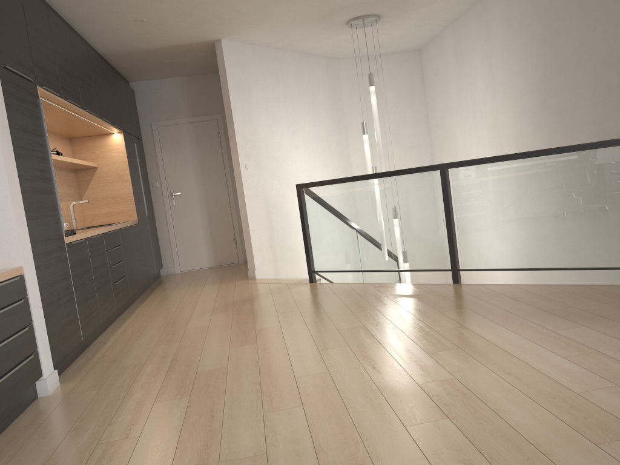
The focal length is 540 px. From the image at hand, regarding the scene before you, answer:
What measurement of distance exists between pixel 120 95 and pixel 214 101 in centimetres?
148

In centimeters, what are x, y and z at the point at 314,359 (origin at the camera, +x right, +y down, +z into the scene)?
(3, 72, 304)

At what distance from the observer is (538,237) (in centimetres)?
403

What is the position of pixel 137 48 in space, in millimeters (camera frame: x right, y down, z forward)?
(-1870, -2002, 5829)

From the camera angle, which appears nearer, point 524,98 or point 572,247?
point 572,247

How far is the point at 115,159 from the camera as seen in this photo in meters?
6.23

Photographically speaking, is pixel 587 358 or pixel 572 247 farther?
pixel 572 247

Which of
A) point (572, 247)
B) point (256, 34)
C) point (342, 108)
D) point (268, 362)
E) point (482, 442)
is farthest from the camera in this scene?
point (342, 108)

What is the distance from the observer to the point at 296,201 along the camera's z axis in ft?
22.3

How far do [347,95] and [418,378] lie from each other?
582 cm

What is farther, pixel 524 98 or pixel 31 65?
pixel 524 98

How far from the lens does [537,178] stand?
3.96 metres

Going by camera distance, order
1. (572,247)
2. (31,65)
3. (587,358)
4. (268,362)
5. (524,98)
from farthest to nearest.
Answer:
(524,98), (572,247), (31,65), (268,362), (587,358)

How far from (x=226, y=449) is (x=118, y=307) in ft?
10.9

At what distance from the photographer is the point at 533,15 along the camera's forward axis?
489 centimetres

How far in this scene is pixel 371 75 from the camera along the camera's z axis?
5.85 meters

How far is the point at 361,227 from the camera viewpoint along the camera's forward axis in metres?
4.98

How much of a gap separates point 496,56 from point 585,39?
1480mm

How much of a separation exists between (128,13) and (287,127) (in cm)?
244

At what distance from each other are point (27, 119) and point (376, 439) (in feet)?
9.38

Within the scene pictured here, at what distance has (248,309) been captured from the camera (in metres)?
4.57

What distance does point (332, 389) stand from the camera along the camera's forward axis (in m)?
2.57

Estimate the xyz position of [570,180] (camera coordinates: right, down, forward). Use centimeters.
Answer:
(186, -37, 383)
